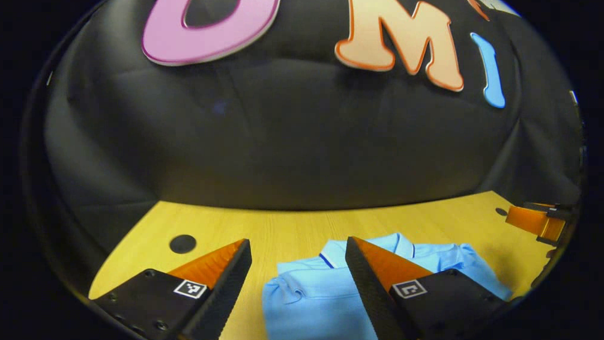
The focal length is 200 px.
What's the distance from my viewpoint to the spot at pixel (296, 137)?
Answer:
Maybe 30.1 centimeters.
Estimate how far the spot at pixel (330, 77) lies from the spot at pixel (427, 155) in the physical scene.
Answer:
approx 26.3 centimeters
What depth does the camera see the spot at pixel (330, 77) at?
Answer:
It's about 25.9 centimeters away.
